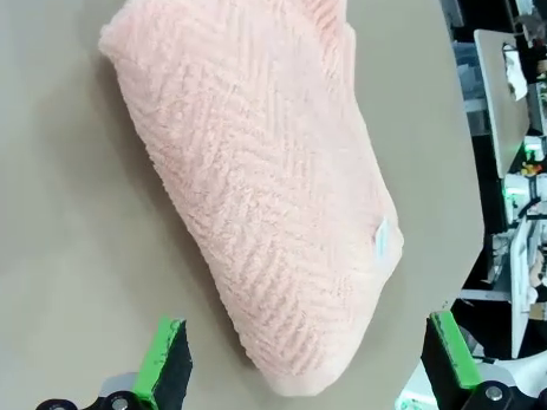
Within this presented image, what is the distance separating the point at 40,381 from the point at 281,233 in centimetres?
15.1

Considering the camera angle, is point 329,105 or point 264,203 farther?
point 329,105

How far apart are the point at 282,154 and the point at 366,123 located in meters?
0.246

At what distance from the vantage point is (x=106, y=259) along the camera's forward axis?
222 mm

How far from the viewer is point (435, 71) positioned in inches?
24.92

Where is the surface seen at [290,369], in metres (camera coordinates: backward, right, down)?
(-0.250, 0.009, 0.101)

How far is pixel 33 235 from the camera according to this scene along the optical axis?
0.625 feet

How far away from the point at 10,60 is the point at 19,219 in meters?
0.080

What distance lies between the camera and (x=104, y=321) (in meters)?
0.217

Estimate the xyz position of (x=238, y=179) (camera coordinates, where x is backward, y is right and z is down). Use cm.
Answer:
(-21.2, -1.8, -1.3)

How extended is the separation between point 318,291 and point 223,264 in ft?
0.191

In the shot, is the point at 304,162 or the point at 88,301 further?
the point at 304,162

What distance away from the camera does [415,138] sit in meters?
0.545

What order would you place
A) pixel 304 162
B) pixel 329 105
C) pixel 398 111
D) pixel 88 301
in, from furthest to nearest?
pixel 398 111, pixel 329 105, pixel 304 162, pixel 88 301

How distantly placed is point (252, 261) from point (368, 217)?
11.2 centimetres

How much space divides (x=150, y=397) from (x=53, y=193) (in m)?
0.142

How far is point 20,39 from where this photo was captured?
18.5 centimetres

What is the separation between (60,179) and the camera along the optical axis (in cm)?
20.4

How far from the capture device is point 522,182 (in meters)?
1.605

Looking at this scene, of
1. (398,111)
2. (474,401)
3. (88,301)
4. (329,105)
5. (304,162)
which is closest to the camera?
(474,401)

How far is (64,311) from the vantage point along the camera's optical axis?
0.200 meters

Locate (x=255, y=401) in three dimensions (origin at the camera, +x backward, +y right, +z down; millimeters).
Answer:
(-300, -15, 147)

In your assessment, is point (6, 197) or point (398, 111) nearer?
point (6, 197)
